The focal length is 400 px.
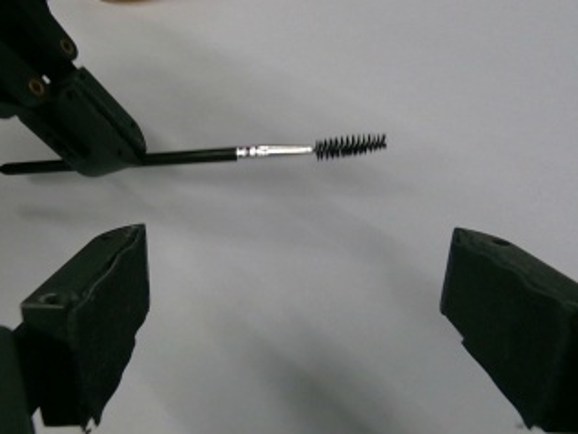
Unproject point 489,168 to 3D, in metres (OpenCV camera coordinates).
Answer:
(0.093, -0.022, 0.192)

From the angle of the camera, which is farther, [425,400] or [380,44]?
[380,44]

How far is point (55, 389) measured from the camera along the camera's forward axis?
0.062 m

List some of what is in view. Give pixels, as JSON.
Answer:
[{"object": "brush", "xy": [272, 152]}]

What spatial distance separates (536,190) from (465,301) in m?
0.119

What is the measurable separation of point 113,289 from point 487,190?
0.551 ft

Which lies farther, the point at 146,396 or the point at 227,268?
the point at 227,268

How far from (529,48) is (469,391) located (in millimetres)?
201

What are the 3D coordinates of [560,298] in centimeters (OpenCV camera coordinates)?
(4.5, 1.4, 7.0)

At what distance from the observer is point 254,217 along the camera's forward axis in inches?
7.05

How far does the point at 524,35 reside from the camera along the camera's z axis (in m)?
0.245

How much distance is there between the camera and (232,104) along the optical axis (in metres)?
0.220

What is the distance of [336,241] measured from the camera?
0.172m

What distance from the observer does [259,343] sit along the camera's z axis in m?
0.148

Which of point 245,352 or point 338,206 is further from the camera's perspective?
point 338,206

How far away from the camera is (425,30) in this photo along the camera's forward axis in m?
0.252

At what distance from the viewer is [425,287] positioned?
160 millimetres

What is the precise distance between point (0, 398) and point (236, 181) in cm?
15.0
